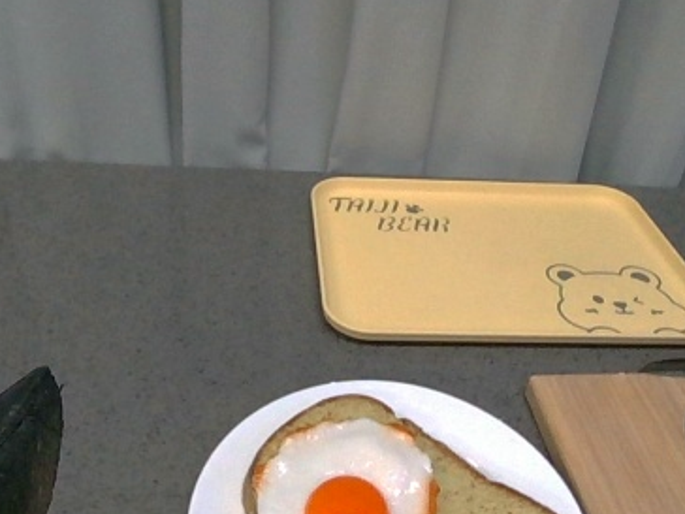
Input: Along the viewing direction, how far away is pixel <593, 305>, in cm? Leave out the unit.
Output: 60.6
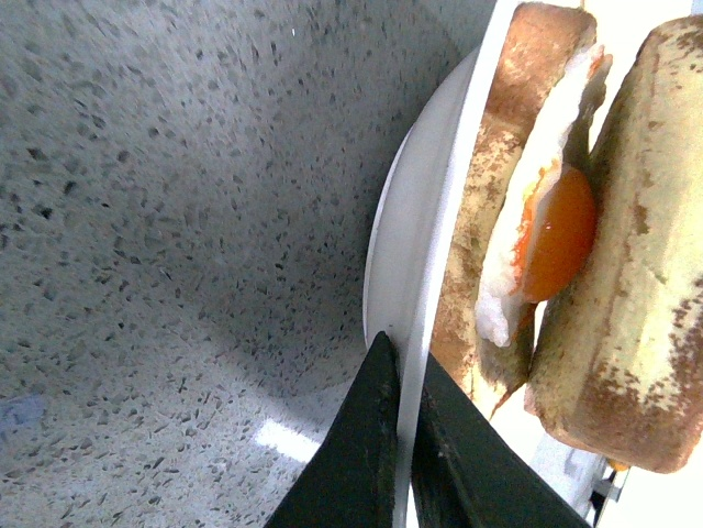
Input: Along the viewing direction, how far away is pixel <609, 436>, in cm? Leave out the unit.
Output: 10.4
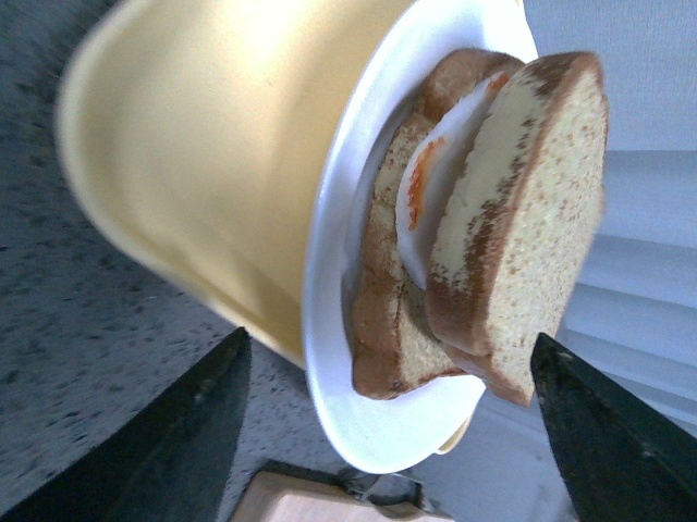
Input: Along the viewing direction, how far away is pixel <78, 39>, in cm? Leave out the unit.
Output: 9.2
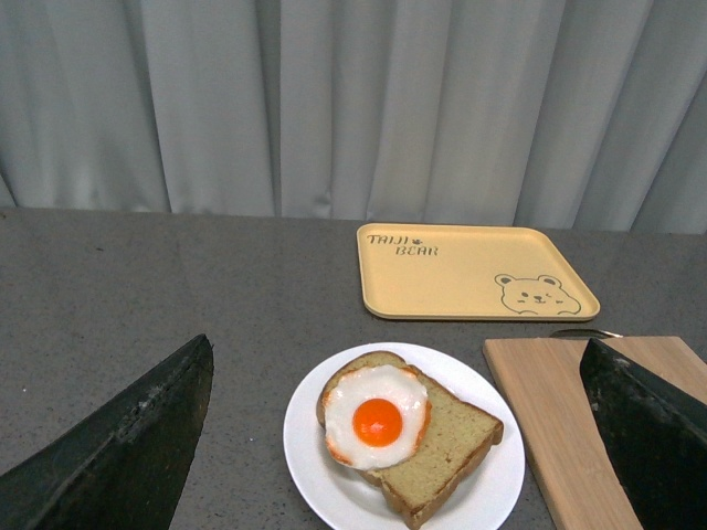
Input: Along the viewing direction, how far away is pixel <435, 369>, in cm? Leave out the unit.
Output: 43.3
